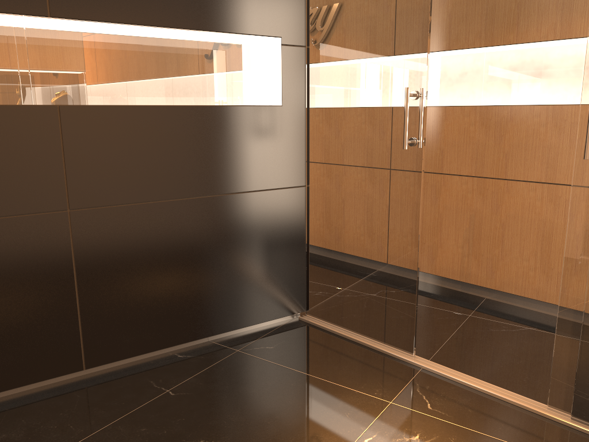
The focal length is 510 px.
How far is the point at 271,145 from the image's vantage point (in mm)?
3174

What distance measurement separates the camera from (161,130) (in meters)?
2.77

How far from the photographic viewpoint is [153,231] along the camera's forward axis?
2.84m

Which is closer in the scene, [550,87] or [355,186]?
[355,186]

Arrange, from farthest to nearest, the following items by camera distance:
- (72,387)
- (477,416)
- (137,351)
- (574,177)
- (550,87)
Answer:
1. (550,87)
2. (137,351)
3. (72,387)
4. (477,416)
5. (574,177)

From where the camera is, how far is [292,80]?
3.17 meters

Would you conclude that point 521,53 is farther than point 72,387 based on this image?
Yes

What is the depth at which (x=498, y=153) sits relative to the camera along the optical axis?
364 cm

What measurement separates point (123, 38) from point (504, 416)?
2626 millimetres

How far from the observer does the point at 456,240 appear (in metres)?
3.98

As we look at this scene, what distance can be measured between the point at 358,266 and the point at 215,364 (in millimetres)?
1026

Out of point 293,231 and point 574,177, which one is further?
point 293,231

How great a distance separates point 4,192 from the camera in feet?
7.88

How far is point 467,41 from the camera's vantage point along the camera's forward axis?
3.68 m

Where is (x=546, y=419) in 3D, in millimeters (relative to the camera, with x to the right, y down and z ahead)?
(1180, 927, 2387)

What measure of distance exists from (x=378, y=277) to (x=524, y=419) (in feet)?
3.47

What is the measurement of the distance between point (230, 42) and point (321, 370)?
1921 mm

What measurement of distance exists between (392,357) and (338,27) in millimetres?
1954

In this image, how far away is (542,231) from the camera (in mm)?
3506

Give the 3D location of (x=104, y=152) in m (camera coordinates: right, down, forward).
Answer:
(-0.98, -0.35, 2.62)

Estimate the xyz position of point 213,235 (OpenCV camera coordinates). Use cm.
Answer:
(-48, 9, 305)

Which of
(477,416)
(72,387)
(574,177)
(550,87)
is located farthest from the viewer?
(550,87)

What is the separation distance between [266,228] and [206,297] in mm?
567
